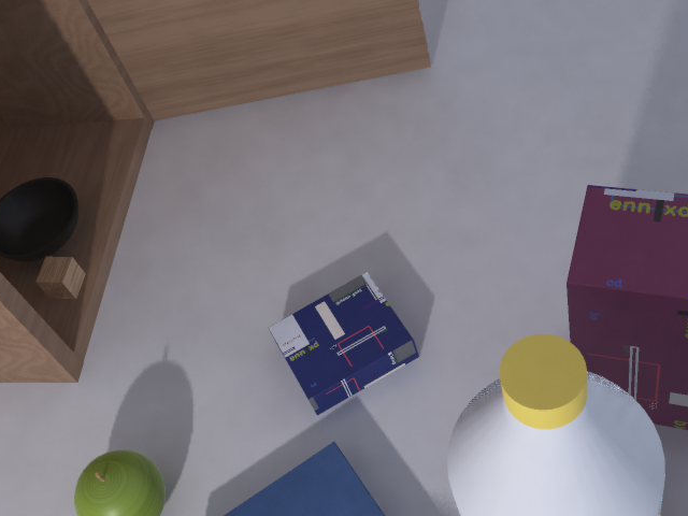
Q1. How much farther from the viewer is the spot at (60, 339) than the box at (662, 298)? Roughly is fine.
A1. 23 cm

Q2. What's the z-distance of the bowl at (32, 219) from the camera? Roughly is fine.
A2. 85 cm

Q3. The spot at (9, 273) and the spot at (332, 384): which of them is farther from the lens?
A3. the spot at (9, 273)

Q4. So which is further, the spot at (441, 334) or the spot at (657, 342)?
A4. the spot at (441, 334)

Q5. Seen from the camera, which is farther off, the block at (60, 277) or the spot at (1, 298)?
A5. the block at (60, 277)

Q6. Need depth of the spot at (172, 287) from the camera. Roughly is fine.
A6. 80 cm

